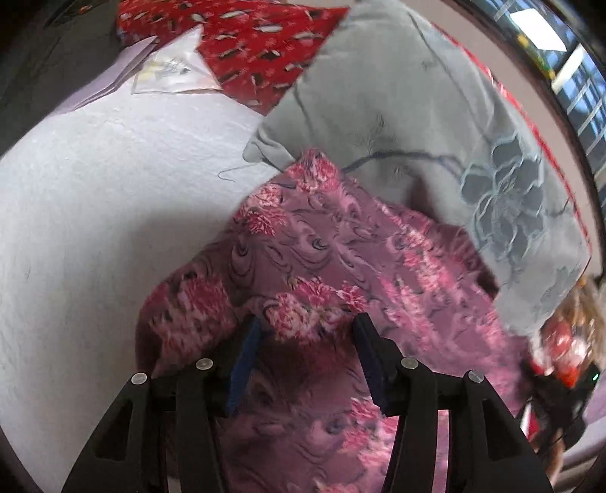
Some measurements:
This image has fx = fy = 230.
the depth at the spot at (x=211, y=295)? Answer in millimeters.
107 millimeters

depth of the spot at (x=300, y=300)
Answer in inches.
4.7 inches

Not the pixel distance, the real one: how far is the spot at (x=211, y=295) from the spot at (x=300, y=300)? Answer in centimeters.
4.5 centimeters

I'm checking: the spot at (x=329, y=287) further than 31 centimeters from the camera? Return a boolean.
false

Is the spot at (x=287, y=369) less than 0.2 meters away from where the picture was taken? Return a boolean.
true

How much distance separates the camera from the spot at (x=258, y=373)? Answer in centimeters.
9.5 centimeters

